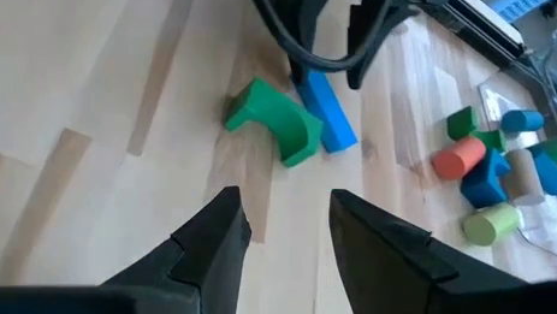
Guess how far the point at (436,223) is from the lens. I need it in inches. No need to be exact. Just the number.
14

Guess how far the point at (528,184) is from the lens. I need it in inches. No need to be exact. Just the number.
18

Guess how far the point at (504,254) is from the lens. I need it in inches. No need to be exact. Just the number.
16

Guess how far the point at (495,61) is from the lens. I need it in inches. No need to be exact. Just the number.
25

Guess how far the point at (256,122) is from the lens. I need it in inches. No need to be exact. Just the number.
11

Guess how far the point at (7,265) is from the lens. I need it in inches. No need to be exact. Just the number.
7

